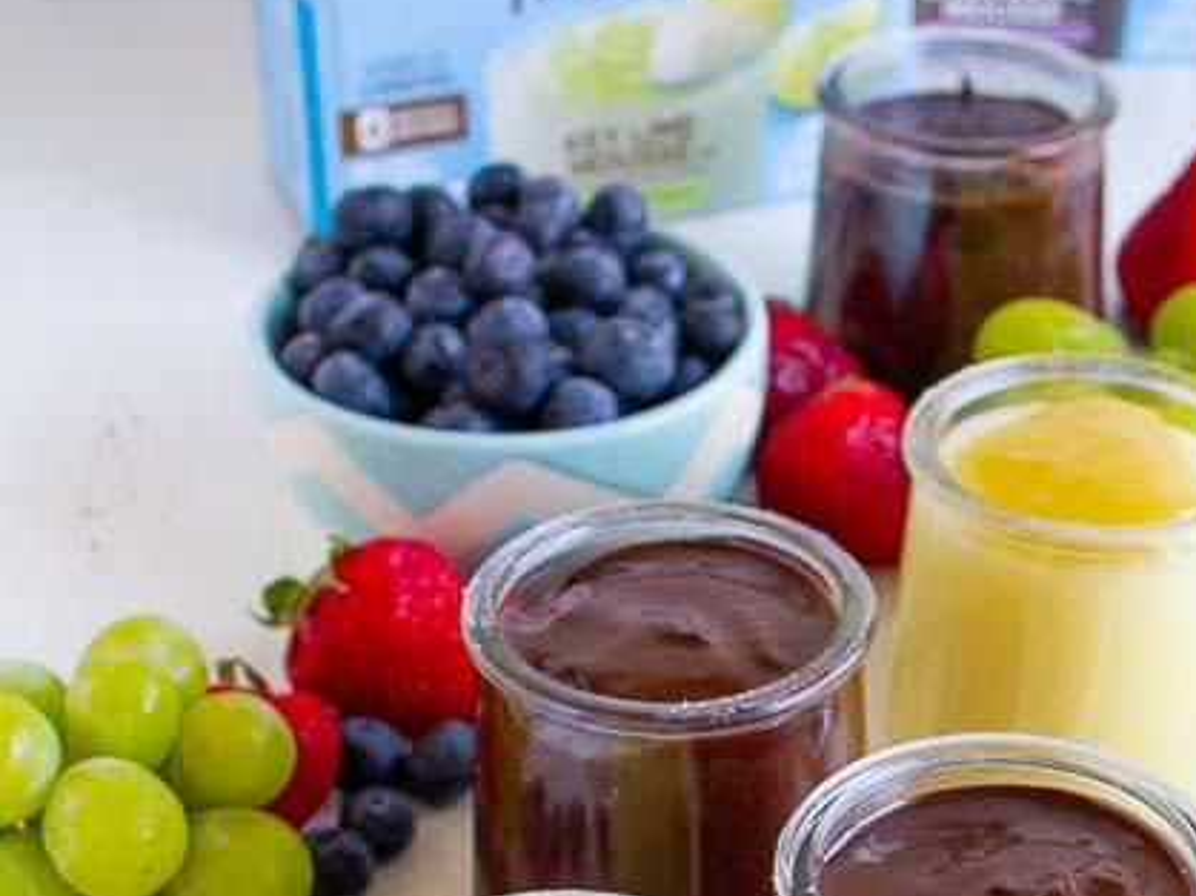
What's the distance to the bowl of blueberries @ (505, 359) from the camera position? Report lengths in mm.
821
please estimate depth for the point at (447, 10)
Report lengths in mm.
939
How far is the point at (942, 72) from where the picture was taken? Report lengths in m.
0.926
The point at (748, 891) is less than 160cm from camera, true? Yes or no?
Yes
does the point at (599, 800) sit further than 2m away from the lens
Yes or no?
No
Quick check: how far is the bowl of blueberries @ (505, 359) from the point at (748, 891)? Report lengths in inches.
6.2
